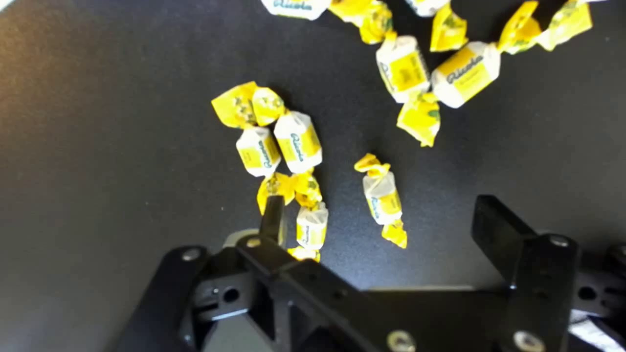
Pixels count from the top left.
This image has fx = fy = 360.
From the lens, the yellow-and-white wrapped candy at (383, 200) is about 17 centimeters away.
